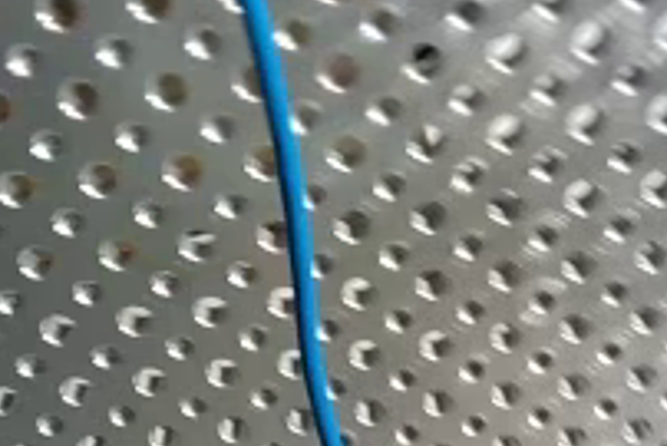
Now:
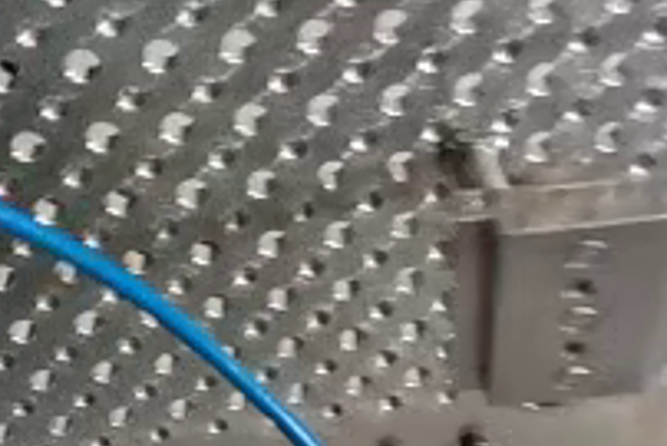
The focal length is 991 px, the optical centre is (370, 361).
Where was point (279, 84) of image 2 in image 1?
out of view
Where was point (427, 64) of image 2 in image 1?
out of view
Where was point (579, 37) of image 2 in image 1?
out of view
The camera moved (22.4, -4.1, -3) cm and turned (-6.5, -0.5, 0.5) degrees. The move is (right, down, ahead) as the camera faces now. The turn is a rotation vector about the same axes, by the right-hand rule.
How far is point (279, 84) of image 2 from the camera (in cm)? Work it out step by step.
Match in image 1: out of view, so can't triangulate
Depth by eye ≈ 26.6 cm
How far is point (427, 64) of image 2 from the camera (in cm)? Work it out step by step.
Match in image 1: out of view, so can't triangulate
Depth by eye ≈ 26.7 cm
